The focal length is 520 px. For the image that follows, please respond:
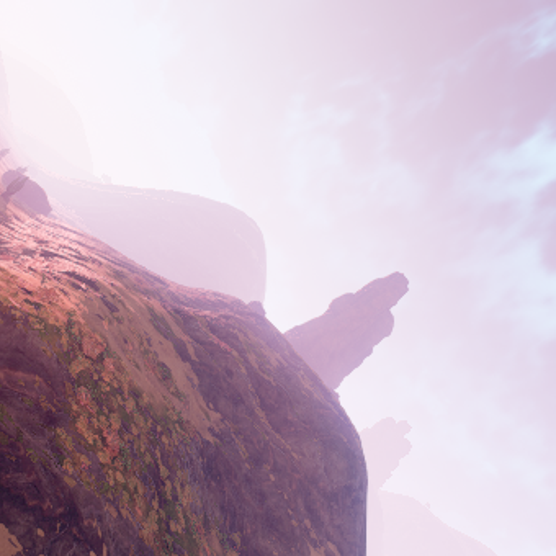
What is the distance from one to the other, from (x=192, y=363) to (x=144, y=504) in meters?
21.3

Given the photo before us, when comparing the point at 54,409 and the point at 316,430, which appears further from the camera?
the point at 316,430

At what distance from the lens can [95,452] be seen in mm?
25218

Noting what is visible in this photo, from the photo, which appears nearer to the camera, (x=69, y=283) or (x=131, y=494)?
(x=131, y=494)

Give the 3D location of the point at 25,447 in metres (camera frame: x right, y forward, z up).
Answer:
(-11.24, 21.44, -7.53)

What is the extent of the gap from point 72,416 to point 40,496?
16.9 ft

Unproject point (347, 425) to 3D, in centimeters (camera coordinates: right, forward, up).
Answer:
(817, 6889, -1893)

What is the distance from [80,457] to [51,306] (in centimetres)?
945

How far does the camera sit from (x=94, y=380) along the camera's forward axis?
29.1 m

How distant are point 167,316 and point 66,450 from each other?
28.8 m

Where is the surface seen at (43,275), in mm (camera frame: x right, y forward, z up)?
(-15755, 32735, 165)

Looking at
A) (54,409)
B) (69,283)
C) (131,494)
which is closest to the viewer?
(54,409)

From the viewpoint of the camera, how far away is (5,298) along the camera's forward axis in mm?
25428

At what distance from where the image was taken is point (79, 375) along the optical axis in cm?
2781

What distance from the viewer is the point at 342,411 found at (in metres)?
73.4

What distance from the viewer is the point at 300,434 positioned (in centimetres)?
5758

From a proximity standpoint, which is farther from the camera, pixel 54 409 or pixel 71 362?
pixel 71 362

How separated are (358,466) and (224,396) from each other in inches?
856

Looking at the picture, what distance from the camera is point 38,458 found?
21634 millimetres

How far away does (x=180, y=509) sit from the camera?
105 ft

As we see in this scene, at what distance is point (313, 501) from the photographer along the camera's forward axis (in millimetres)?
52617

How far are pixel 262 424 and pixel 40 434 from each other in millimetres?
32444

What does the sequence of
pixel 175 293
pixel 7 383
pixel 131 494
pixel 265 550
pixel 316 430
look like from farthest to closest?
1. pixel 175 293
2. pixel 316 430
3. pixel 265 550
4. pixel 131 494
5. pixel 7 383
